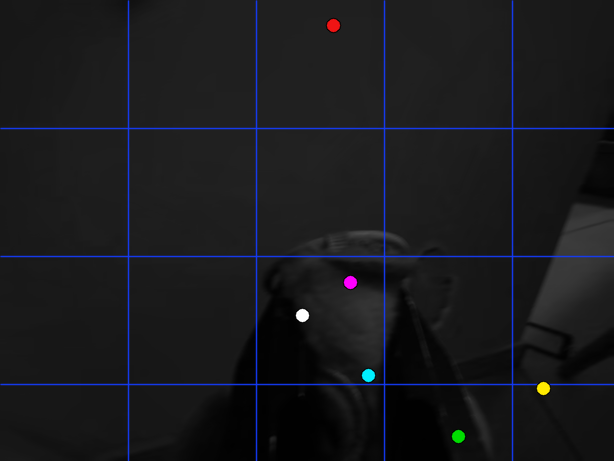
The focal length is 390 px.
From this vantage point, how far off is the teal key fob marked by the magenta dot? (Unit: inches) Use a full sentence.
By my estimate, the teal key fob marked by the magenta dot is 3.2 inches from the camera.

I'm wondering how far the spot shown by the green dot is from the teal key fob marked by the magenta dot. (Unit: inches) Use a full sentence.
The segment joining the teal key fob marked by the magenta dot and the spot shown by the green dot has a length of 1.3 inches.

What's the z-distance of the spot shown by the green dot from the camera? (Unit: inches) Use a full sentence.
From the viewpoint of this photo, the spot shown by the green dot is 2.5 inches away.

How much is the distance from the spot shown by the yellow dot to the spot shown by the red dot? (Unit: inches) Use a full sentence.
The spot shown by the yellow dot and the spot shown by the red dot sit about 34.2 inches from each other.

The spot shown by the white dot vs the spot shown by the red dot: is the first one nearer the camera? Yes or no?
yes

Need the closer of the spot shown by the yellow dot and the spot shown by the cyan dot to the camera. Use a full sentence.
Of the spot shown by the yellow dot and the spot shown by the cyan dot, nearest the camera position is the spot shown by the cyan dot.

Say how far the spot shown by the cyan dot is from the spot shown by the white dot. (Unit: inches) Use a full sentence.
A straight line from the spot shown by the cyan dot to the spot shown by the white dot would be 0.7 inches long.

